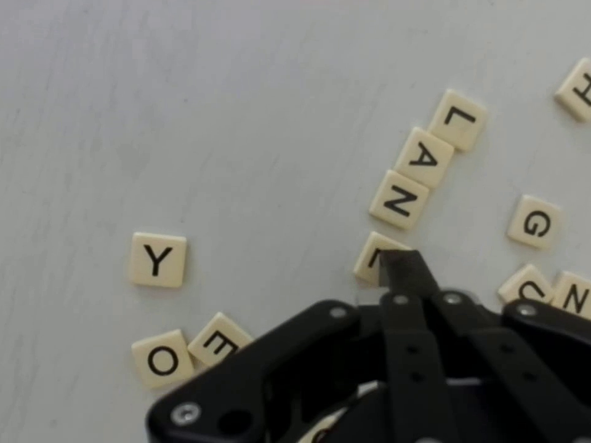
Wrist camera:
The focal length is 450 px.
depth from camera for the point at (38, 151) -> 16.1 centimeters.
Is the point at (207, 67) more in the foreground than the point at (175, 417)? -> No.
Depth to the point at (268, 163), please. -> 17.0 centimeters.
What's the camera's distance to the point at (205, 60)? -> 16.3 centimeters.
How far is the point at (268, 163) away from the point at (84, 159)? -> 6.4 centimeters.
